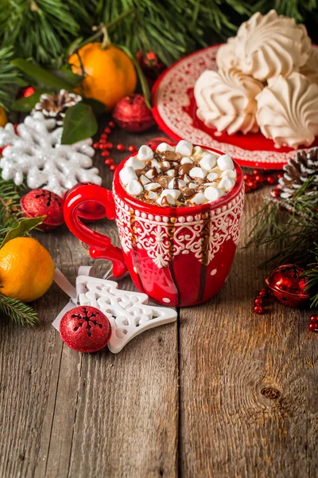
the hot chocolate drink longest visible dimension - 7 centimetres.
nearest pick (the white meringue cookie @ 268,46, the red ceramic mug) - The red ceramic mug.
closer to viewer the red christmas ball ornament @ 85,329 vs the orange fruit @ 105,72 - The red christmas ball ornament.
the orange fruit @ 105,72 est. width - 6 centimetres.
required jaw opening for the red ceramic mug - 11 centimetres.
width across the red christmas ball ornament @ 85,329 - 3 centimetres.
